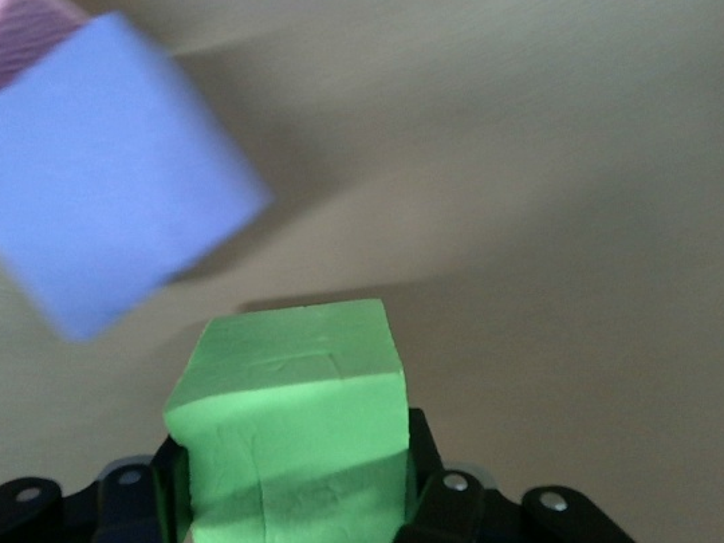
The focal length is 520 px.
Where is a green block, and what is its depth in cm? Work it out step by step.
Location: (287, 406)
Opposite edges: (189, 453), (406, 429)
Apparent size = √((406 − 189)² + (453 − 429)²) = 218 px
Real size ≈ 5.3 cm
Depth = focal length × real size ÷ apparent size = 520 × 5.3 ÷ 218 = 12.6 cm
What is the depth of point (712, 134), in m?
0.200
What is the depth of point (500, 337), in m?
0.208
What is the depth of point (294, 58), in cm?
18.1
